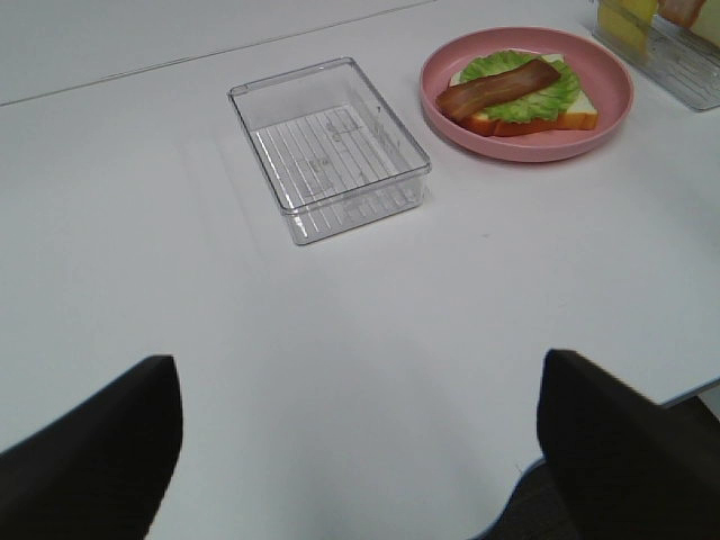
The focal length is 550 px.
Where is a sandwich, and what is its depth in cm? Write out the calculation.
Location: (511, 92)
Edge pixels: (437, 98), (581, 87)
Span in pixels = √((581 − 437)² + (98 − 87)²) = 144 px
Actual span ≈ 14.0 cm
Distance = focal length × actual span / span in pixels = 550 × 14.0 / 144 = 53.5 cm
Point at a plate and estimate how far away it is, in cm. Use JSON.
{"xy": [605, 81], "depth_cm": 57.5}
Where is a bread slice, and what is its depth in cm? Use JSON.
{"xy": [581, 115], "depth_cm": 53.5}
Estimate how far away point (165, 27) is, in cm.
73.0
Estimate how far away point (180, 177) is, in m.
0.538
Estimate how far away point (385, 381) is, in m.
0.387
